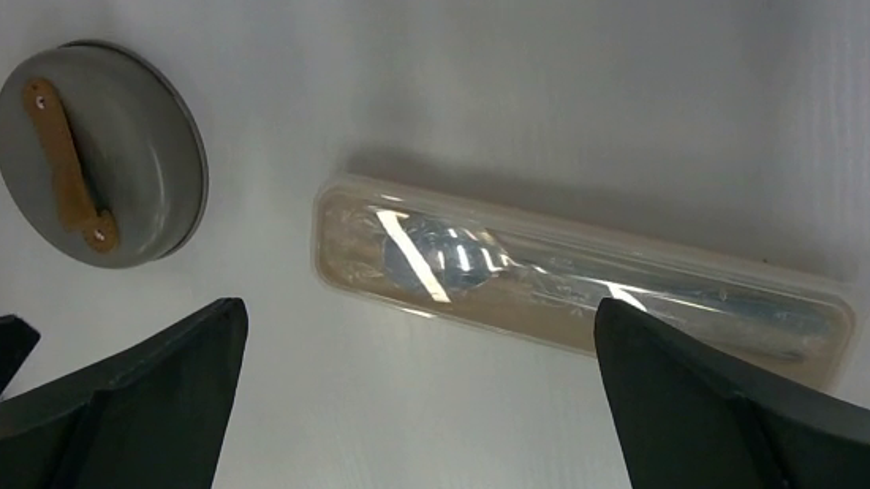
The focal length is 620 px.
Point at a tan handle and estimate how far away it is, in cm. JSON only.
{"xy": [76, 208], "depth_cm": 27.5}
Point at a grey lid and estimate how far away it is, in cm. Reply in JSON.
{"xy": [139, 147], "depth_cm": 26.8}
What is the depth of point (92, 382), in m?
0.09
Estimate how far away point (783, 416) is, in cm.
7.5
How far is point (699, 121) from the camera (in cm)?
21.7
